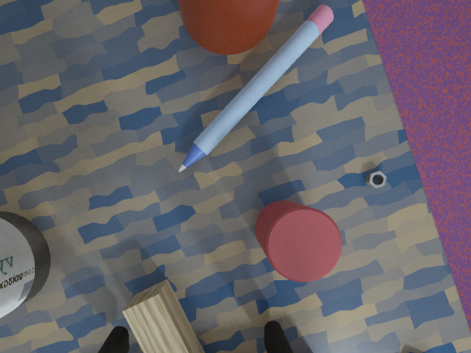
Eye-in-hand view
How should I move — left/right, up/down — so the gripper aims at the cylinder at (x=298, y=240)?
The move is 5.0 cm right and 6.9 cm up.
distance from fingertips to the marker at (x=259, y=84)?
15.8 cm in a straight line.
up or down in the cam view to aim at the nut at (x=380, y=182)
Head up to aim at the nut at (x=380, y=182).
